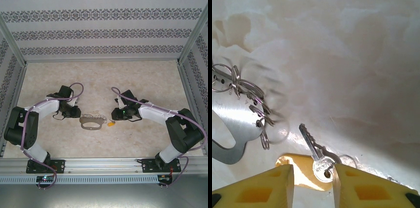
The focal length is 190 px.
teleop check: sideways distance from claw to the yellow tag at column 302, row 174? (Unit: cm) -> Taken left-right from the claw, the yellow tag at column 302, row 174 is located 0.7 centimetres to the left.
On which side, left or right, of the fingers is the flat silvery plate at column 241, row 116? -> To center on the flat silvery plate at column 241, row 116, the arm must translate left.
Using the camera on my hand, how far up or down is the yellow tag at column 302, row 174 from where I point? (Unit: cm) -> The tool-frame vertical offset from the gripper line to the yellow tag at column 302, row 174 comes out to 3.6 centimetres down.
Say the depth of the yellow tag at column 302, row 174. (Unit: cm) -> The camera is separated from the yellow tag at column 302, row 174 by 13.9 centimetres.
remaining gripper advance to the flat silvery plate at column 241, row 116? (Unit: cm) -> Depth-wise, along the approach, the flat silvery plate at column 241, row 116 lies in front of the fingers by 6.8 centimetres.
